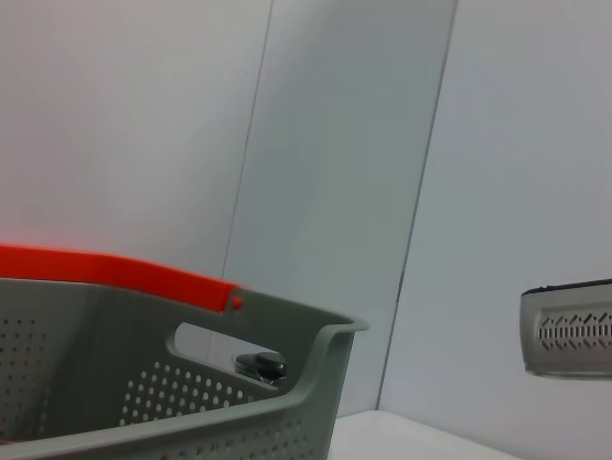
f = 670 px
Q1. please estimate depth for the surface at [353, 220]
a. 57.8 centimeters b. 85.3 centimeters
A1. b

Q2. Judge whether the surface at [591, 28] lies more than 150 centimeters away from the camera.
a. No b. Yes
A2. a

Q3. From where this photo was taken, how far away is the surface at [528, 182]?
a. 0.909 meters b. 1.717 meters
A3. a

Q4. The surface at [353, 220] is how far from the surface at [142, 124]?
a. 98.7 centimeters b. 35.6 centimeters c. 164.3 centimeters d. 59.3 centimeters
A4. b

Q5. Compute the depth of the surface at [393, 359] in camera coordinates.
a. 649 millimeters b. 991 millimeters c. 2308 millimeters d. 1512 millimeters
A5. b

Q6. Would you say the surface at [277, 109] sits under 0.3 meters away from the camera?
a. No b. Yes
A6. a

